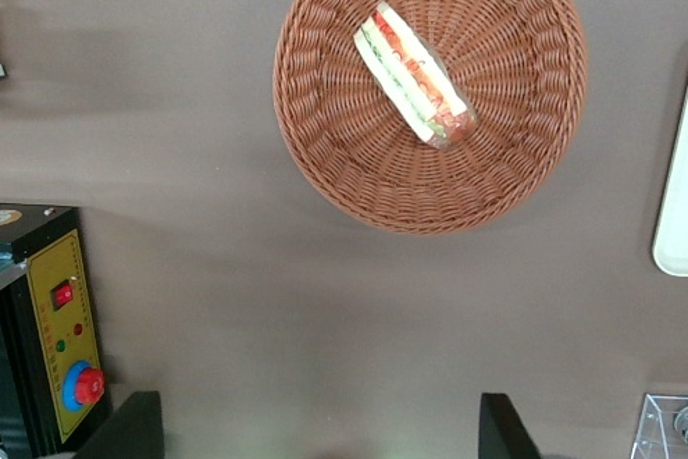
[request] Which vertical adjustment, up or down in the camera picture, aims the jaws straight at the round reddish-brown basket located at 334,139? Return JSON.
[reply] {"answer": "up"}
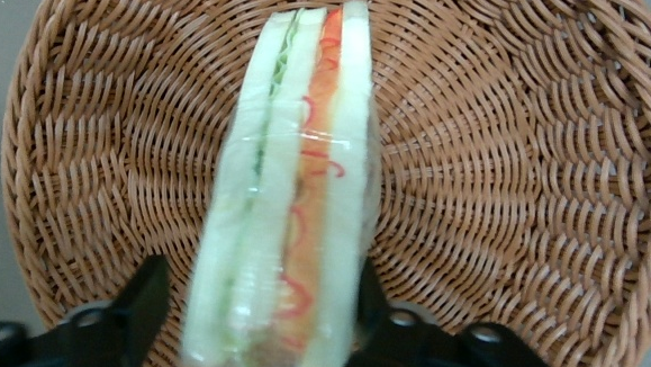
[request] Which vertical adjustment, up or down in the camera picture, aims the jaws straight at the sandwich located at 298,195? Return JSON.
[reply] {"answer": "up"}
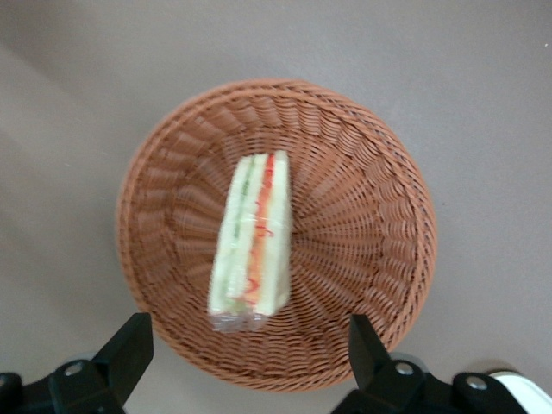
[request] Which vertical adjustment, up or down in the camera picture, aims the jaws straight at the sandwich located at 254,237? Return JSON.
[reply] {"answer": "up"}
